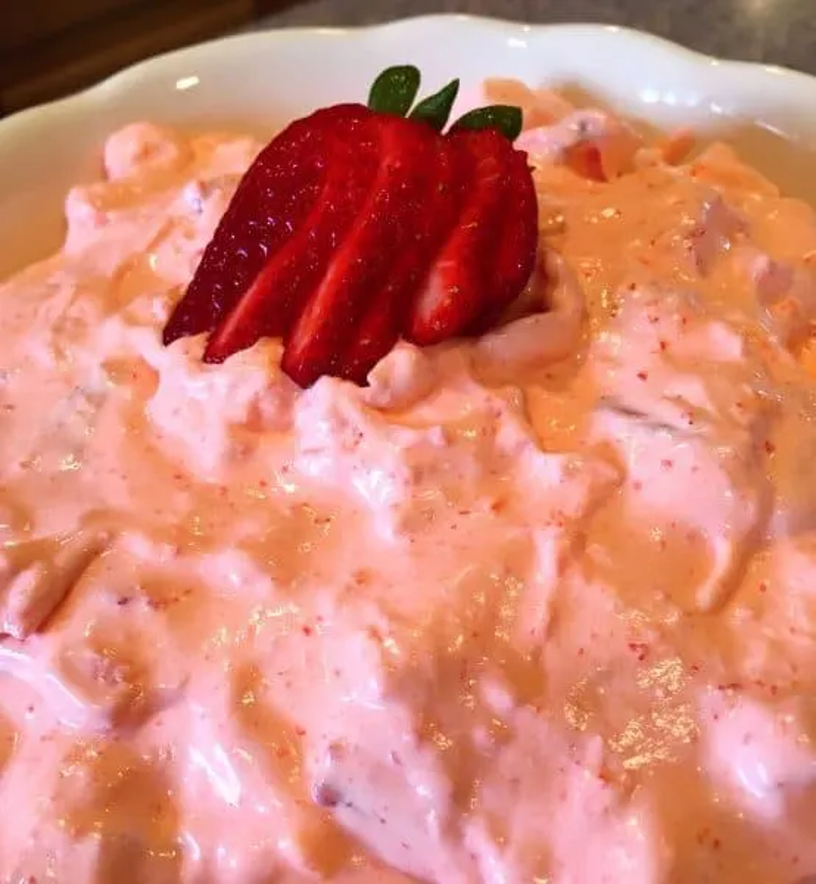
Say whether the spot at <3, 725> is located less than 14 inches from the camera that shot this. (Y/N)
Y

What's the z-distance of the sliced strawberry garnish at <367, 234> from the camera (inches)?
9.5 inches

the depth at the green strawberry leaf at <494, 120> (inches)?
10.4 inches

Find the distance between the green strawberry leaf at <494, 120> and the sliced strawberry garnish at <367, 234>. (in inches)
1.4 inches

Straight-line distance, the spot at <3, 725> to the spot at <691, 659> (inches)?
3.2 inches

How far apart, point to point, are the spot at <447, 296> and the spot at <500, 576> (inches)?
1.5 inches

